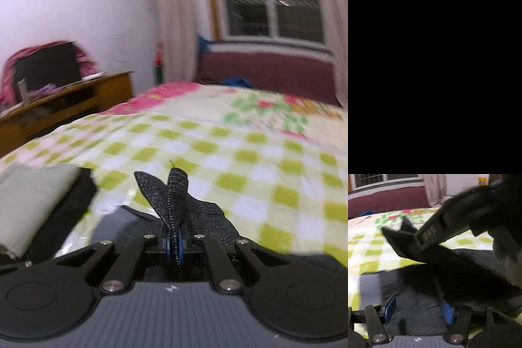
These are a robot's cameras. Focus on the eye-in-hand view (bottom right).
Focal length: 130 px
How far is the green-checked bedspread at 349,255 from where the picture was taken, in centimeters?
~37.9 centimeters
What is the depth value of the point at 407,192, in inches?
~77.2 inches
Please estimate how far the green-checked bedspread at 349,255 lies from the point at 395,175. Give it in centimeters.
~226.8 centimeters
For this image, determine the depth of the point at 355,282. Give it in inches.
~10.5 inches
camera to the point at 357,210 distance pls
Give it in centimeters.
~180.0 centimeters
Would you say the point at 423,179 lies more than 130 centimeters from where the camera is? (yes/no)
yes
